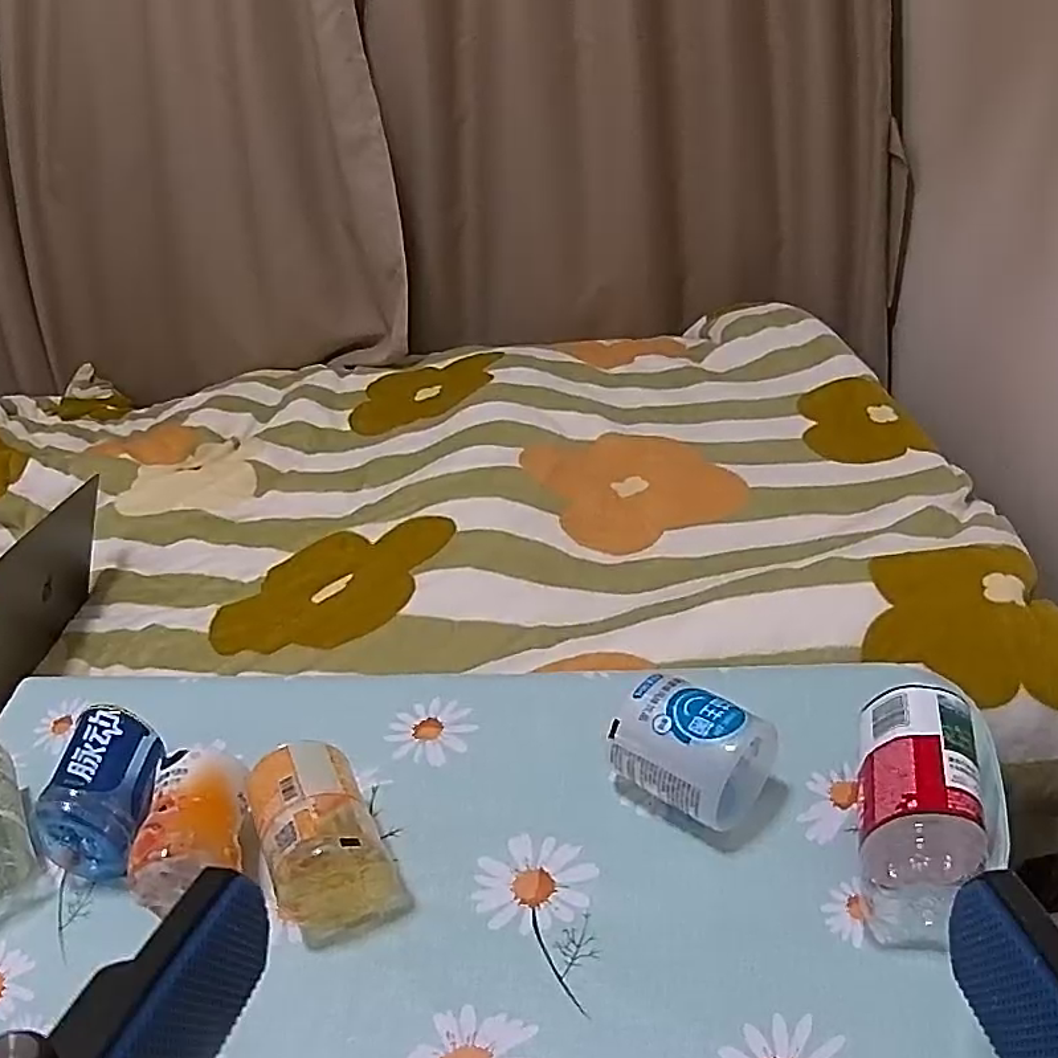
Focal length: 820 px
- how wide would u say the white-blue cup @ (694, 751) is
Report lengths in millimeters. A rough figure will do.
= 84
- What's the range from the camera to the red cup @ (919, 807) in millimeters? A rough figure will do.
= 350
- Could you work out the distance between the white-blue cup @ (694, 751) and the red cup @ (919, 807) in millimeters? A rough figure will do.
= 112
